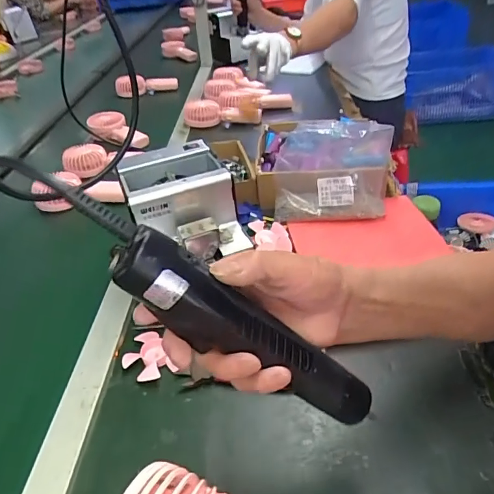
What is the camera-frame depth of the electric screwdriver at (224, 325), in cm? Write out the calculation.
Edge pixels: (117, 247), (355, 424)
Actual size across the view ≈ 19.0 cm
Size in the image = √((355 − 117)² + (424 − 247)²) = 297 px
Focal length ≈ 430 px
Depth = focal length × actual size ÷ size in the image = 430 × 19.0 ÷ 297 = 27.5 cm
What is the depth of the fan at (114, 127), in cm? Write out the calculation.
Edge pixels: (86, 120), (149, 141)
Actual size across the view ≈ 15.3 cm
Size in the image = √((149 − 86)² + (141 − 120)²) = 66 px
Depth = focal length × actual size ÷ size in the image = 430 × 15.3 ÷ 66 = 99.7 cm
